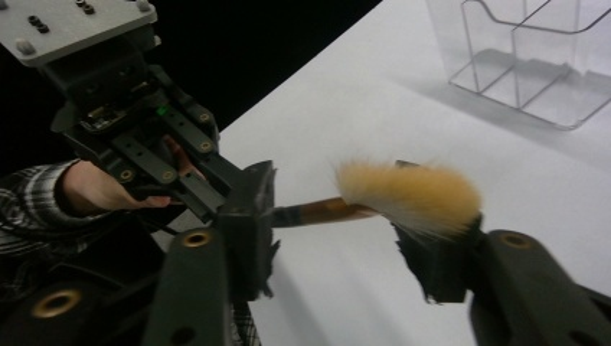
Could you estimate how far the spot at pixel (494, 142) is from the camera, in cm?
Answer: 26.2
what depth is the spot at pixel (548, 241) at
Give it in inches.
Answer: 7.9
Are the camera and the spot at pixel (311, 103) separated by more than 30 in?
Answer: no
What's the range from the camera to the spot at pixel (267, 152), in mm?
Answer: 421
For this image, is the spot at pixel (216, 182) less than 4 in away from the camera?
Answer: no
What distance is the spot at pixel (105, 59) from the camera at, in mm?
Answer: 174
